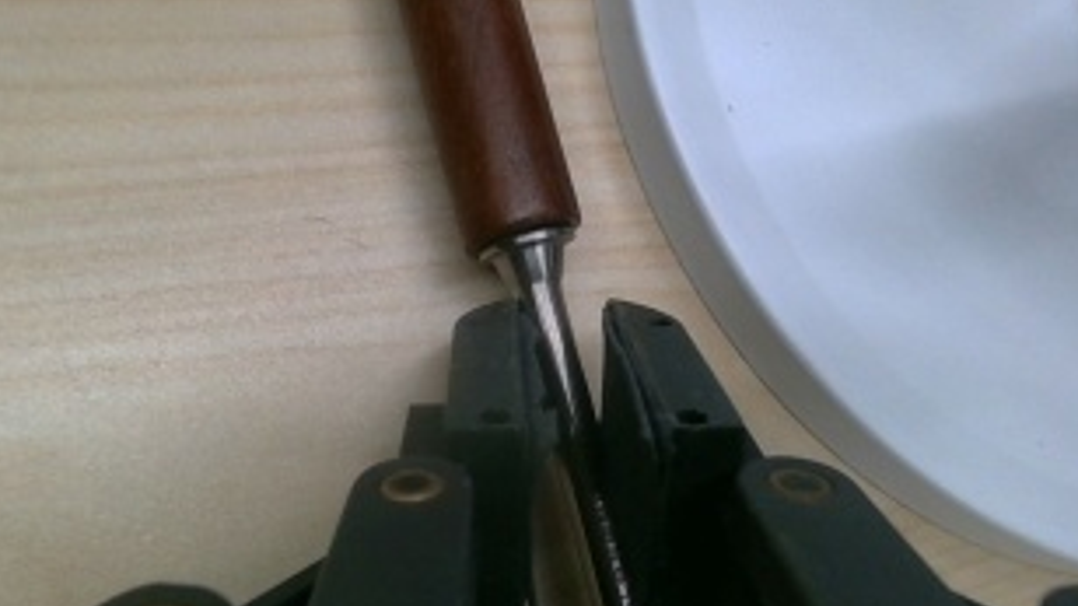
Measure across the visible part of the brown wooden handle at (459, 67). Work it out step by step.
True size ≈ 1.4 cm
Edges: (420, 79), (531, 48)
Size in the image = sqrt((531 - 420)^2 + (79 - 48)^2) = 115 px
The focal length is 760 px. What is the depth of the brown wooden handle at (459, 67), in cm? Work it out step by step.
Distance = focal length * true size / size in the image = 760 * 1.4 / 115 = 9.3 cm
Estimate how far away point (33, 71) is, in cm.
10.6
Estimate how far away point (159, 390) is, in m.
0.103
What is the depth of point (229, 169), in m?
0.111
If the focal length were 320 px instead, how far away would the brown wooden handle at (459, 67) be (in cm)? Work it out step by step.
Distance = focal length * true size / size in the image = 320 * 1.4 / 115 = 3.9 cm
